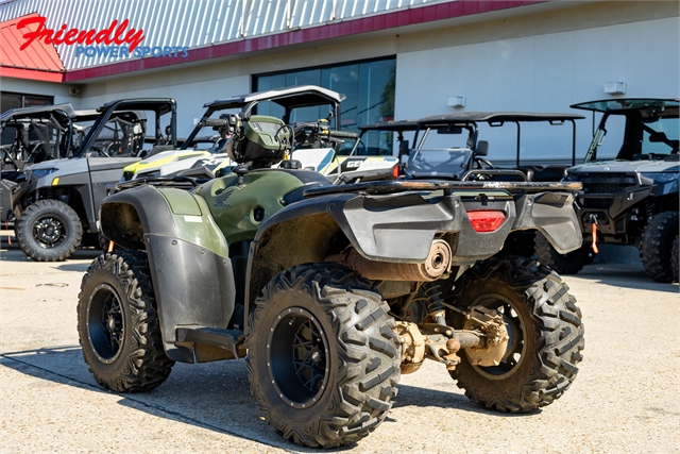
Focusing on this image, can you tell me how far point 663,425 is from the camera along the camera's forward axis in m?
4.52

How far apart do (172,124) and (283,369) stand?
10.1 m

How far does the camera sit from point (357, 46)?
64.0ft

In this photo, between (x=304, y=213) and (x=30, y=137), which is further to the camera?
(x=30, y=137)

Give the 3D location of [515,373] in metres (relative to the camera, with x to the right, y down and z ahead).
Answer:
(0.87, 0.72, 4.57)

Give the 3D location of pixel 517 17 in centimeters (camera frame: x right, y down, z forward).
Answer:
(319, -375, 1658)

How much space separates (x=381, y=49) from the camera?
19.0 m

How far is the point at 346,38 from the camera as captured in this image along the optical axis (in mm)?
19281

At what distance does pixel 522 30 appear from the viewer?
16.5 metres

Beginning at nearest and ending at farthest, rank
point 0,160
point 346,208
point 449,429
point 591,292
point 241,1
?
1. point 346,208
2. point 449,429
3. point 591,292
4. point 0,160
5. point 241,1

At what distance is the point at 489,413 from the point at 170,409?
161 cm

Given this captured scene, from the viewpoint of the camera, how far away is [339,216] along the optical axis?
371 cm

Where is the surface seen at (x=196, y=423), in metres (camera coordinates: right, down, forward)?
(-0.67, 0.92, 4.33)

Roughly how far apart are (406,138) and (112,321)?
13.4 meters

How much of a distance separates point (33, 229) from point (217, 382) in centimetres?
873

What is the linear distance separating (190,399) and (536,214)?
204 centimetres

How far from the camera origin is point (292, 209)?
397 centimetres

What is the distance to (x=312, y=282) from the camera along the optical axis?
3861 mm

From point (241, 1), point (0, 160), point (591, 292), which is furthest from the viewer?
point (241, 1)

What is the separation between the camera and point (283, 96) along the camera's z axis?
11.7 metres

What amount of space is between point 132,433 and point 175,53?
65.9 ft

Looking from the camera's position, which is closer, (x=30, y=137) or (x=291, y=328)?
(x=291, y=328)

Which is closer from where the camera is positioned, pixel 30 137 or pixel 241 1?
pixel 30 137
